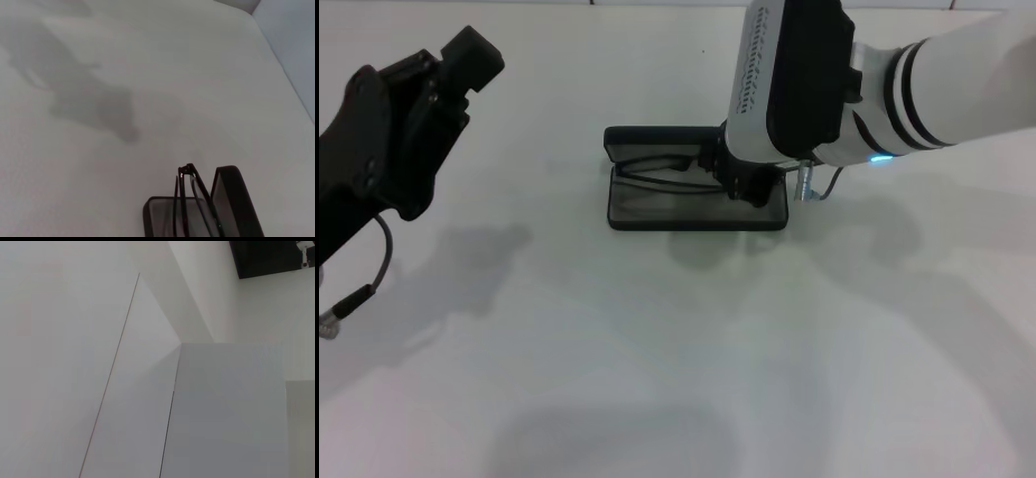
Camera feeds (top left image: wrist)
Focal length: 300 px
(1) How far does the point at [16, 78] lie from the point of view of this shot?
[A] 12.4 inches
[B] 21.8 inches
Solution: [A] 12.4 inches
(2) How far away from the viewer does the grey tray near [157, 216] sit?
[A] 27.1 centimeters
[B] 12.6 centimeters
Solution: [A] 27.1 centimeters
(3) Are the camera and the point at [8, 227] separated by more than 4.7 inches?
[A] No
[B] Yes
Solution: [B] Yes
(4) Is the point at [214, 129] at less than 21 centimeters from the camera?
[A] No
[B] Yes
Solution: [A] No
